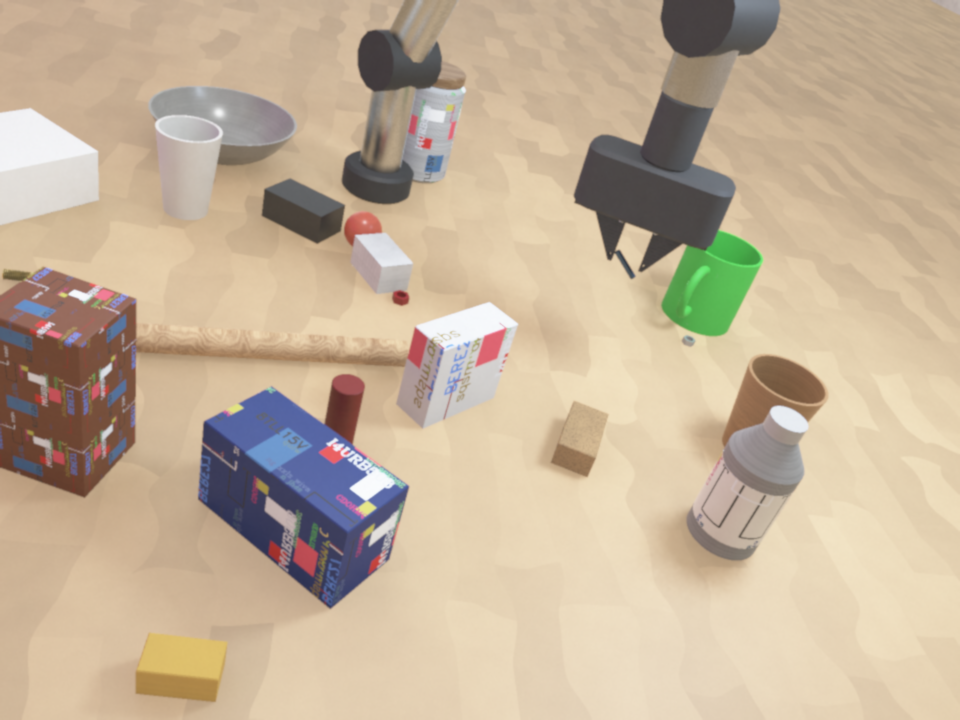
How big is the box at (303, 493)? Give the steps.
Real size ≈ 15.5 cm
Edges: (212, 417), (386, 561)
Size in pixels = √((386 − 212)² + (561 − 417)²) = 226 px
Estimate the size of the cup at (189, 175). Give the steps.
Real size ≈ 10.9 cm
Edges: (189, 116), (189, 219)
Size in pixels = 219 − 116 = 103 px
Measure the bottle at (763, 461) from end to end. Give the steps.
Real size ≈ 13.6 cm
Edges: (707, 550), (795, 412)
Size in pixels = √((795 − 707)² + (550 − 412)²) = 164 px
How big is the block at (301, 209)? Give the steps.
Real size ≈ 9.2 cm
Edges: (264, 191), (340, 229)
Size in pixels = √((340 − 264)² + (229 − 191)²) = 85 px
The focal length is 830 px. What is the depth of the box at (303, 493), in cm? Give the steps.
Distance = focal length × real size ÷ size in pixels = 830 × 15.5 ÷ 226 = 56.9 cm
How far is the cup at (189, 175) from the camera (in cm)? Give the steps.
Distance = focal length × real size ÷ size in pixels = 830 × 10.9 ÷ 103 = 87.8 cm
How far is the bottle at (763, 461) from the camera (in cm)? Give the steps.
Distance = focal length × real size ÷ size in pixels = 830 × 13.6 ÷ 164 = 68.8 cm
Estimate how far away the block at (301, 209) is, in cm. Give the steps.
Distance = focal length × real size ÷ size in pixels = 830 × 9.2 ÷ 85 = 89.8 cm
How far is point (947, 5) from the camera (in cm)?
462.0
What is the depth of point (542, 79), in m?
1.647
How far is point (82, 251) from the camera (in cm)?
81.0
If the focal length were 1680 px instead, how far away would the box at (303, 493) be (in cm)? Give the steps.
Distance = focal length × real size ÷ size in pixels = 1680 × 15.5 ÷ 226 = 115.2 cm
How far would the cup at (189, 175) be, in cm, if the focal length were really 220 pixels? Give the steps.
Distance = focal length × real size ÷ size in pixels = 220 × 10.9 ÷ 103 = 23.3 cm
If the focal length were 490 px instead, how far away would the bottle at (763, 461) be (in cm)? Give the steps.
Distance = focal length × real size ÷ size in pixels = 490 × 13.6 ÷ 164 = 40.6 cm
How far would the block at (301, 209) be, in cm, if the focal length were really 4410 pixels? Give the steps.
Distance = focal length × real size ÷ size in pixels = 4410 × 9.2 ÷ 85 = 477.3 cm
